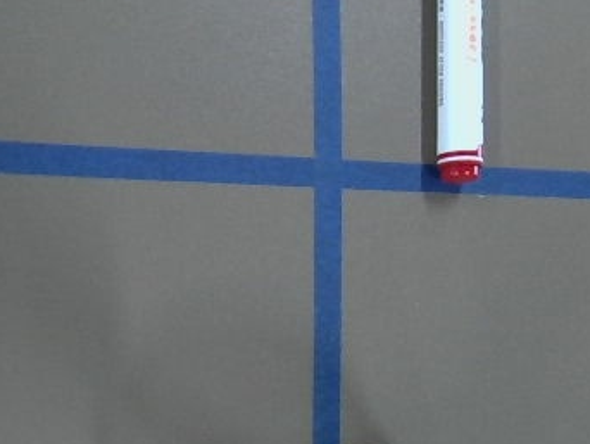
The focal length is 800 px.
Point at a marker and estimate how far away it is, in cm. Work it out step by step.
Pixel: (451, 123)
Edge pixels: (437, 56), (482, 56)
Size in pixels = 482 − 437 = 45 px
Actual size ≈ 1.5 cm
Depth = focal length × actual size ÷ size in pixels = 800 × 1.5 ÷ 45 = 26.7 cm
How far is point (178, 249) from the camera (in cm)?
26.1
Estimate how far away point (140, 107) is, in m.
0.257
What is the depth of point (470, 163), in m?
0.272
